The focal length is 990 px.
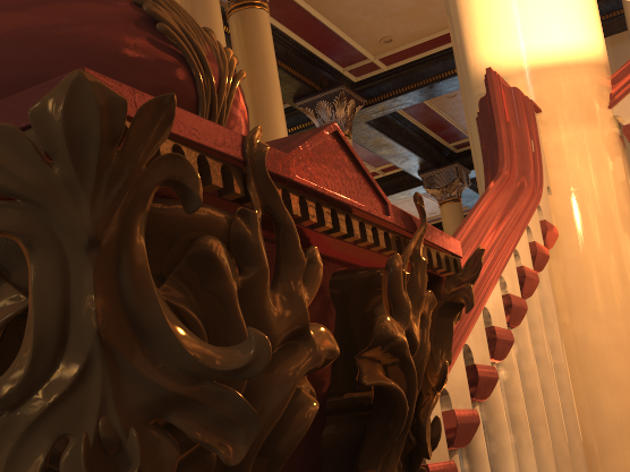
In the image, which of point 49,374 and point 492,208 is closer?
point 49,374

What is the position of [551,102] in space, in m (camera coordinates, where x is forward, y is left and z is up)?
(2.25, -0.52, 0.29)

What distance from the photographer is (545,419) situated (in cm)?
178

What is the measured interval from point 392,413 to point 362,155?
48.5ft

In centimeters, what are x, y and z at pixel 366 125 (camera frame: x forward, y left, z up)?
(1329, -66, 143)

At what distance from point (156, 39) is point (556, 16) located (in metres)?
1.82

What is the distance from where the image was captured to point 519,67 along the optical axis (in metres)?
2.29

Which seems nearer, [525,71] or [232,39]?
[525,71]

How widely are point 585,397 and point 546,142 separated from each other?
58 centimetres

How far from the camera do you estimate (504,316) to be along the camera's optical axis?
1.63 meters

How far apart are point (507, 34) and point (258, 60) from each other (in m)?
6.31

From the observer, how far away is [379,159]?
1567 centimetres

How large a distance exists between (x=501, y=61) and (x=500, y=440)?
1.07 metres

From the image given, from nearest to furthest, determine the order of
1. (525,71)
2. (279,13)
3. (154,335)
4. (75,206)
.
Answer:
(75,206) < (154,335) < (525,71) < (279,13)

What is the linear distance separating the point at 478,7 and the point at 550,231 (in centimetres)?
60

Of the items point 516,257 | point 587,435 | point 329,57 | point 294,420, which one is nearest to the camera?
point 294,420

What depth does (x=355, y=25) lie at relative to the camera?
1120cm

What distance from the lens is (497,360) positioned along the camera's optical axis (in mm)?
1580

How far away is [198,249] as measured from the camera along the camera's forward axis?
0.48 meters

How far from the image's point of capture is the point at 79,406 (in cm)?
44

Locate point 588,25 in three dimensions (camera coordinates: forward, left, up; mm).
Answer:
(2340, -621, 475)

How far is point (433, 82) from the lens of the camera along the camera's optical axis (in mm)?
12345

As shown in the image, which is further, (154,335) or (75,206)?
(154,335)
